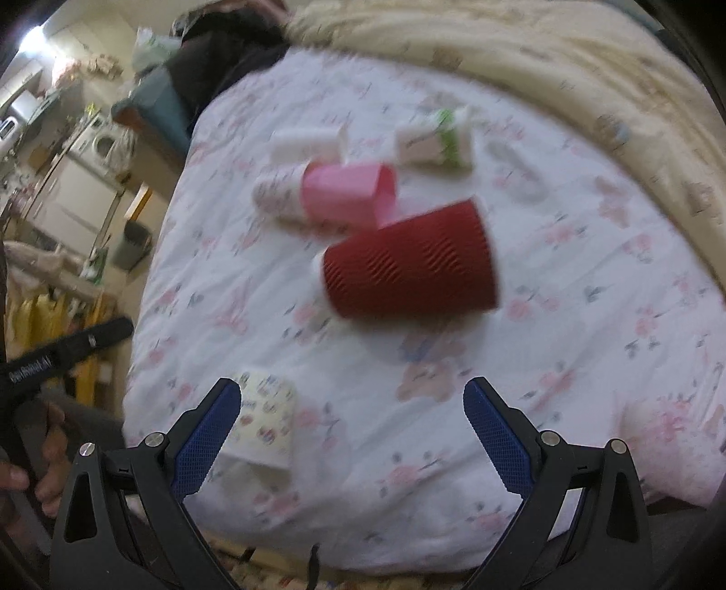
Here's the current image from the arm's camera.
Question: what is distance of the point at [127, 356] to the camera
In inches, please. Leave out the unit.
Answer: 41.4

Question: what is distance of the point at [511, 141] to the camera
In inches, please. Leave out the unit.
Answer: 10.0

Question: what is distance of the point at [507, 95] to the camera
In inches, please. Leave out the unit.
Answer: 11.0

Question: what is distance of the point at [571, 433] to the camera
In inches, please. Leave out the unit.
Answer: 5.7

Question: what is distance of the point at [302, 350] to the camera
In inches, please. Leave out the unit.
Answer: 9.8

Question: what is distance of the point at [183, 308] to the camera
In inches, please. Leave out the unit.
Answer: 11.7

